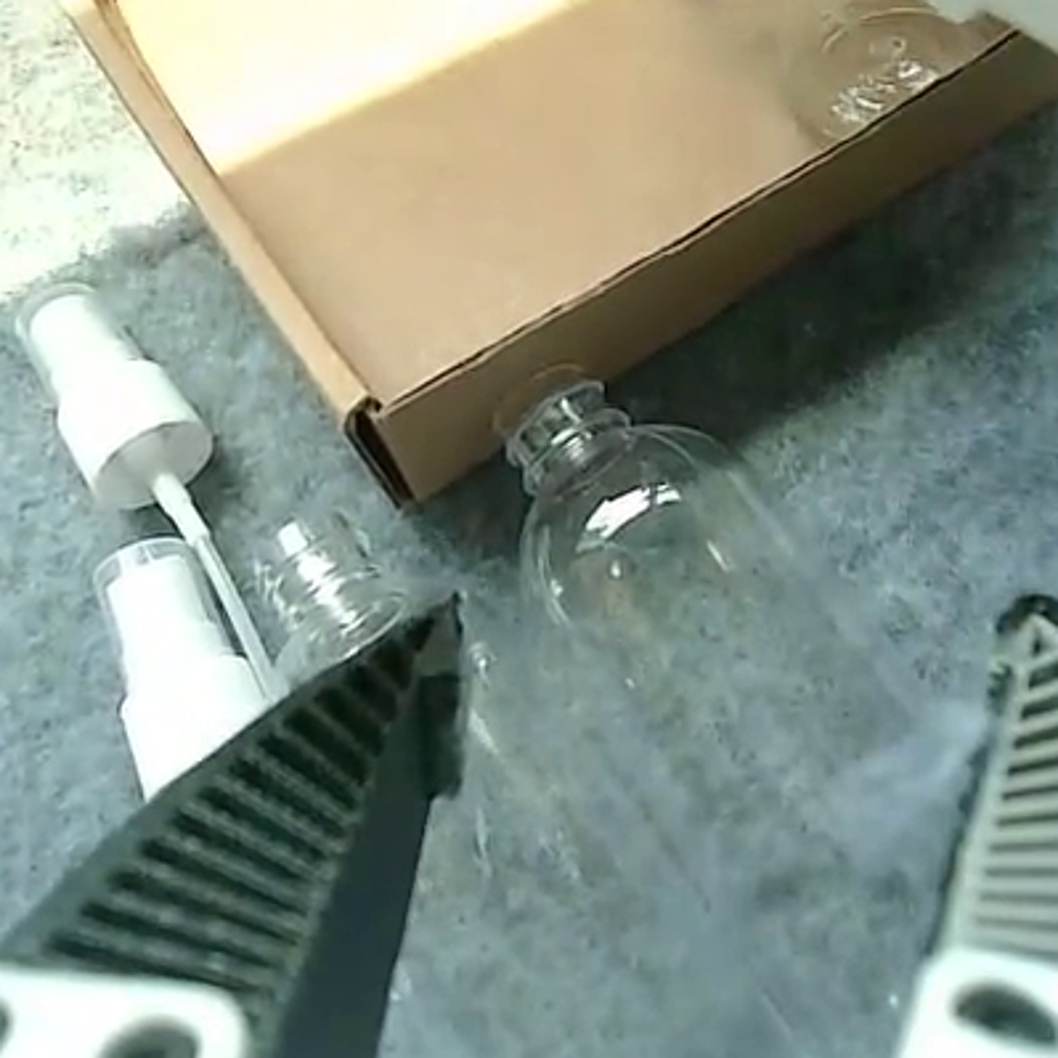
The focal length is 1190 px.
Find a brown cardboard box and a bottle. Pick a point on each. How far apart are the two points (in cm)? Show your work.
Brown cardboard box: pixel (483, 157), depth ≈ 23.7 cm
Bottle: pixel (802, 780), depth ≈ 18.8 cm
Gap across the image ≈ 12.1 cm
Depth gap = 23.7 - 18.8 = 4.9 cm
Total distance = √(gap across the image² + depth gap²) = √(12.1² + 4.9²) = 13.1 cm
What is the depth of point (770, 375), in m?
0.213
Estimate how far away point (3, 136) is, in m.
0.258
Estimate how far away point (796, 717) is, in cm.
19.1
